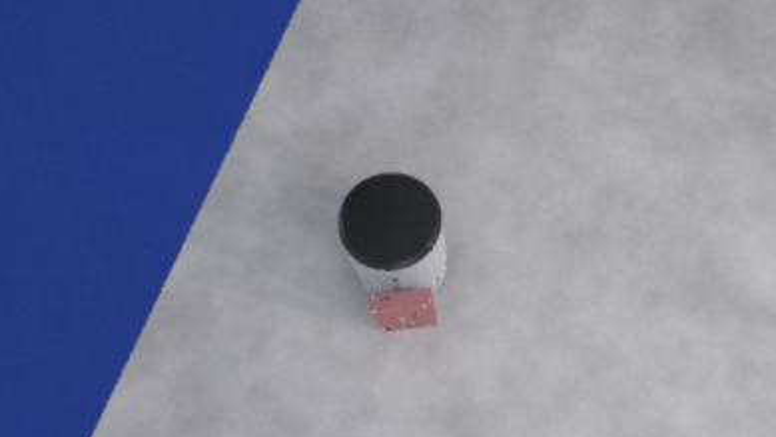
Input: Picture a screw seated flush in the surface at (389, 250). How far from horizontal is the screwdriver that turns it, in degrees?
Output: 90°.
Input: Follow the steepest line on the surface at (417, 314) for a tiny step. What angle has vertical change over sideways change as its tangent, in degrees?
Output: 89°.
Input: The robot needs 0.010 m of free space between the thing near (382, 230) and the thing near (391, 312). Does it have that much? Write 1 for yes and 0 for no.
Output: 0
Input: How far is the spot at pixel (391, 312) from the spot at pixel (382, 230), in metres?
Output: 0.067 m.
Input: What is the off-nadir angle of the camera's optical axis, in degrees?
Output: 21°.
